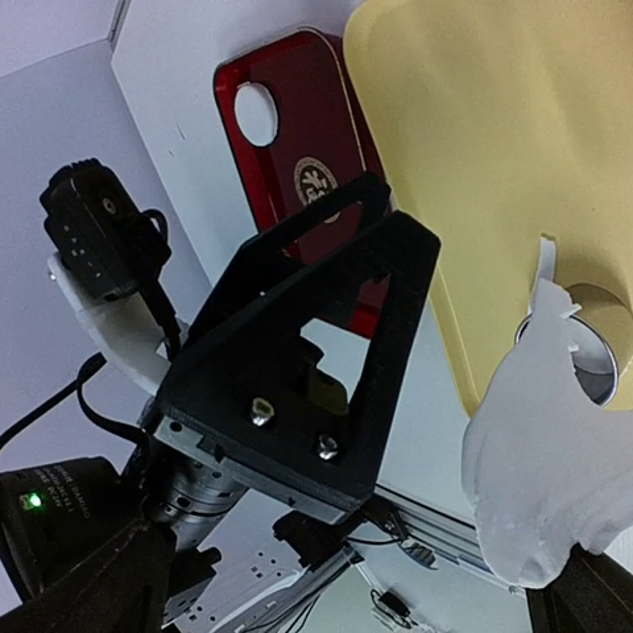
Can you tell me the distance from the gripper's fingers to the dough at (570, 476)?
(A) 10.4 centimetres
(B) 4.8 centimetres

(B) 4.8 centimetres

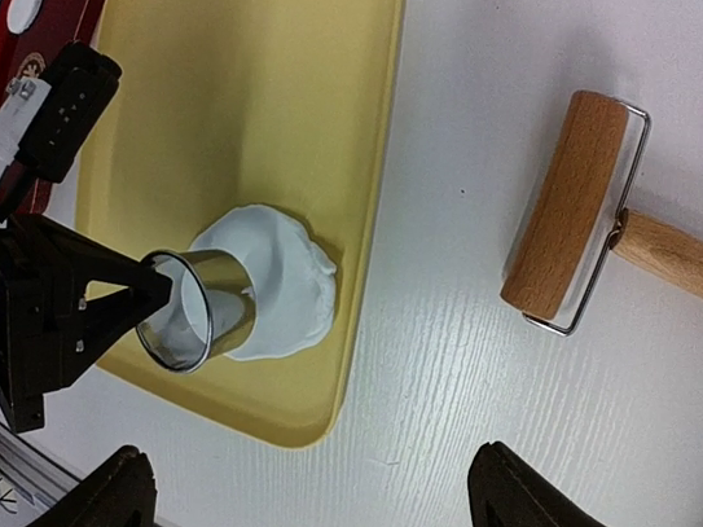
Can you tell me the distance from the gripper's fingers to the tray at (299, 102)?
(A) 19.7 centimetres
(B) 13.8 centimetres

(A) 19.7 centimetres

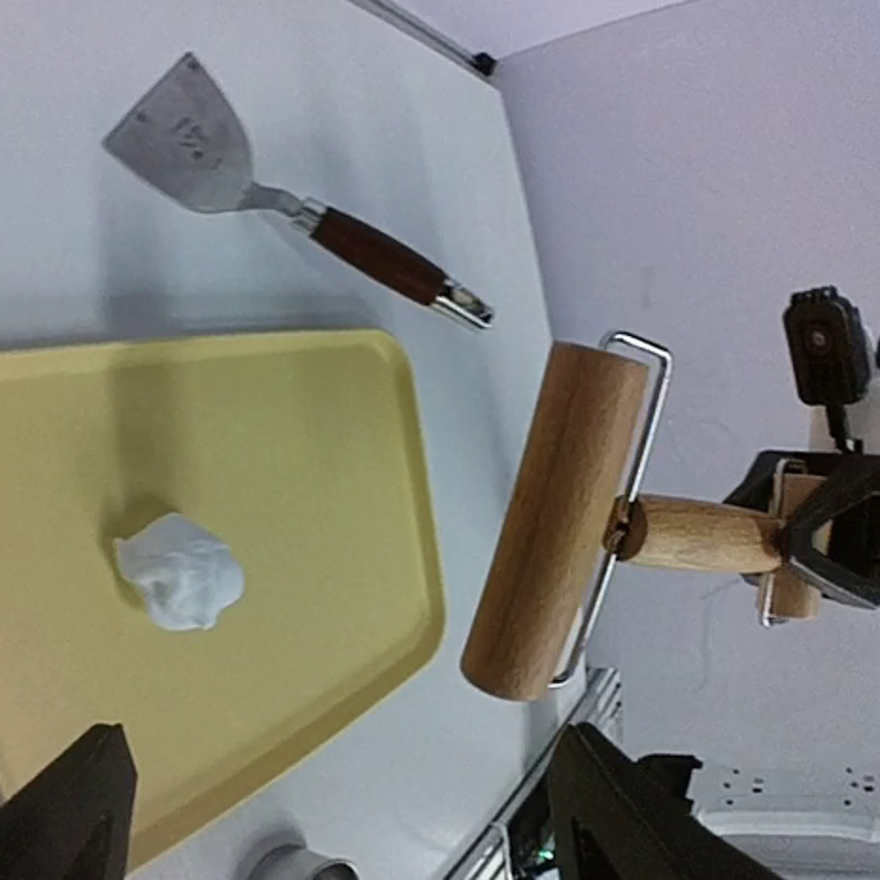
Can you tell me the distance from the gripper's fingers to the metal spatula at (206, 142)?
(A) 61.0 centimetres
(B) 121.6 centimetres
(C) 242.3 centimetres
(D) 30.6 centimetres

(D) 30.6 centimetres

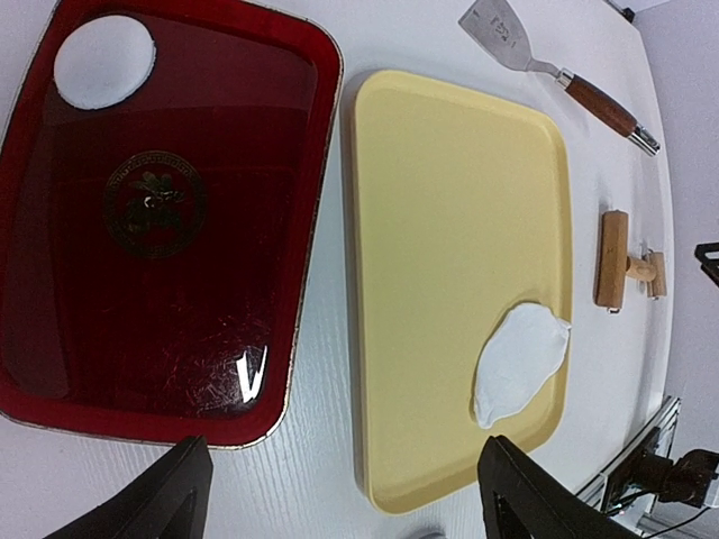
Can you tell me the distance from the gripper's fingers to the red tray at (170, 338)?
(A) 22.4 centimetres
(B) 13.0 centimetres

(B) 13.0 centimetres

